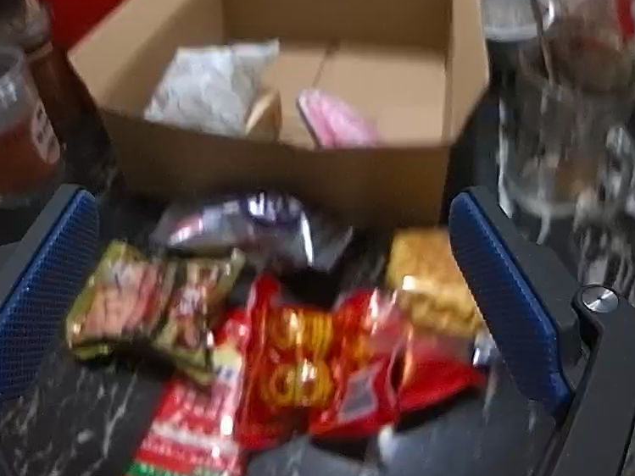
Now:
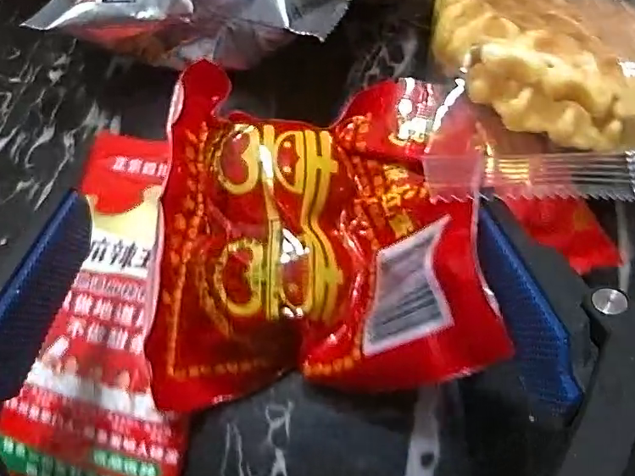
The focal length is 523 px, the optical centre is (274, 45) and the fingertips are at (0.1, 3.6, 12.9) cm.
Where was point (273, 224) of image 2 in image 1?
[300, 362]
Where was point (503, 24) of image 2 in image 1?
[421, 269]
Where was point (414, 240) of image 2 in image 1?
[365, 372]
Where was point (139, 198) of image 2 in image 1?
[225, 339]
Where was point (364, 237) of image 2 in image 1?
[344, 369]
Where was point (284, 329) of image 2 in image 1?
[301, 411]
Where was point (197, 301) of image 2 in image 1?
[259, 394]
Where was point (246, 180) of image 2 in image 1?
[288, 342]
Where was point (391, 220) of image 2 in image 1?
[357, 362]
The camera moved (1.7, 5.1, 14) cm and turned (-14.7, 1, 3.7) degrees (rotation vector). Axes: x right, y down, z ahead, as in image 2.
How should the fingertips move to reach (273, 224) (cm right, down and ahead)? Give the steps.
Match in image 1: (300, 362)
Lens distortion: too large to triangulate
Depth by eye ~ 12.0 cm
Right of the camera ~ 0.0 cm
Down from the camera ~ 4.3 cm
Offset = (right, down, depth) - fingertips = (0.0, 4.3, 12.0) - (0.1, 3.6, 12.9) = (-0.1, 0.7, -0.9) cm
Would closing now pinch that exact spot? yes
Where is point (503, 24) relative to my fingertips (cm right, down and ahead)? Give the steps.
Match in image 1: (421, 269)
Lens distortion: too large to triangulate
Depth by eye ~ 12.6 cm
Right of the camera ~ 5.9 cm
Down from the camera ~ -0.6 cm
Offset = (right, down, depth) - fingertips = (5.9, -0.6, 12.6) - (0.1, 3.6, 12.9) = (5.8, -4.2, -0.3) cm
Would closing now pinch that exact spot? no
